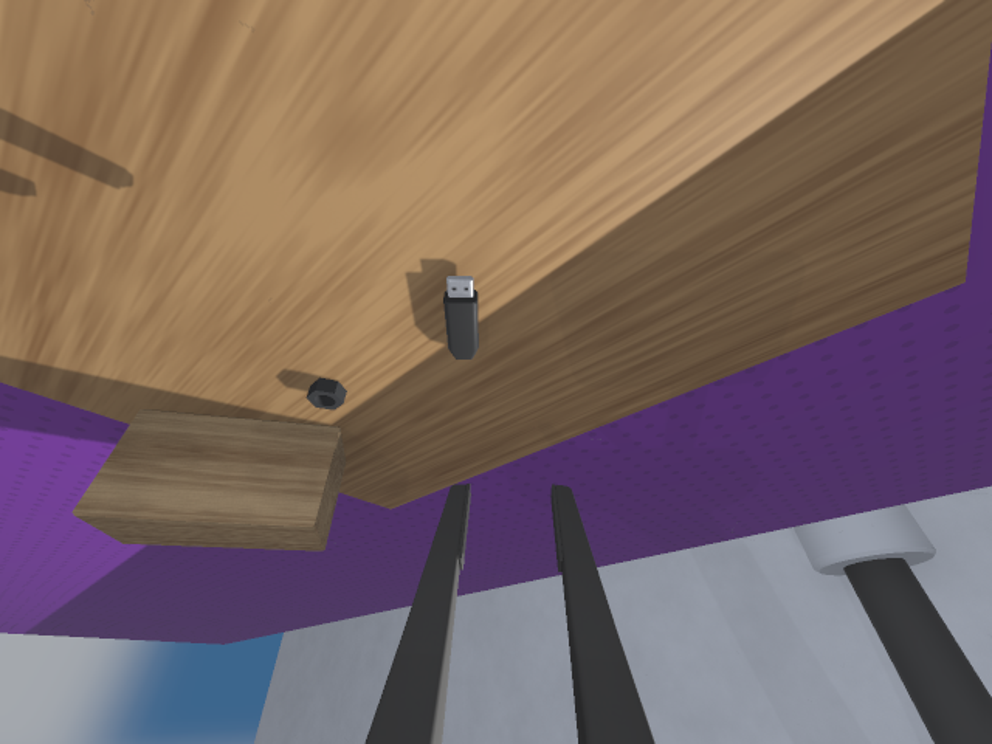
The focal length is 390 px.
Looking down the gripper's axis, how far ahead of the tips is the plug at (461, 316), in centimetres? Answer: 4.5
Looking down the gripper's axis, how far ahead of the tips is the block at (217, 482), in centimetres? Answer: 3.5
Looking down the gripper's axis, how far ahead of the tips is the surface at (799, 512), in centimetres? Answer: 12.9
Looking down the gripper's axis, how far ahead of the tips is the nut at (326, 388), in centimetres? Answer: 5.6
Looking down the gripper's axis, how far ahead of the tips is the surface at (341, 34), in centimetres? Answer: 3.1
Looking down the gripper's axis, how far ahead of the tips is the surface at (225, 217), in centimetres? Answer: 4.0
